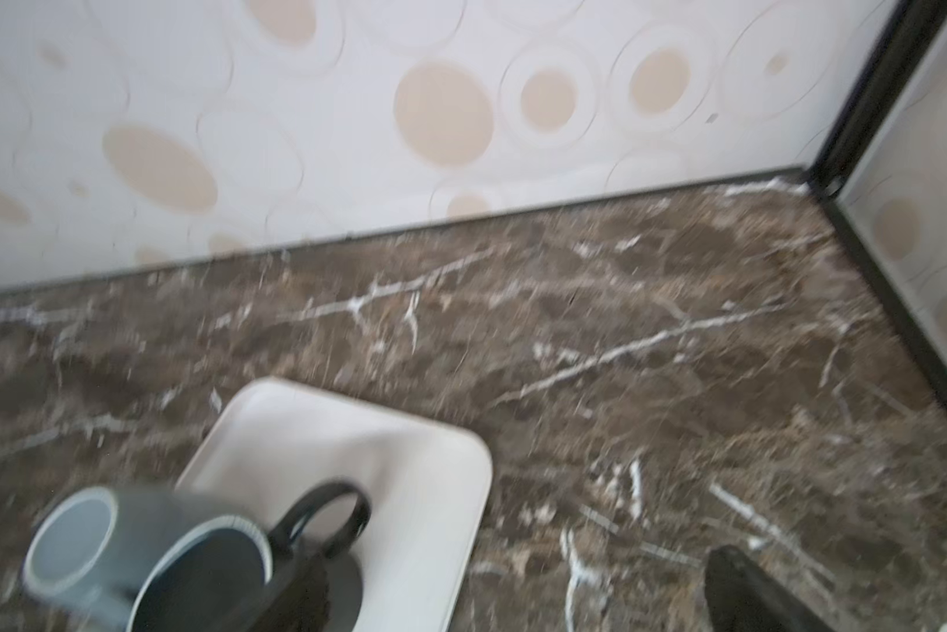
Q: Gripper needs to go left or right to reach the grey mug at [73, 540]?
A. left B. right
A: A
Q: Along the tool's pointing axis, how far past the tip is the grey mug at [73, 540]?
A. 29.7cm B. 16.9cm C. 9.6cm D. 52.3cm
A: C
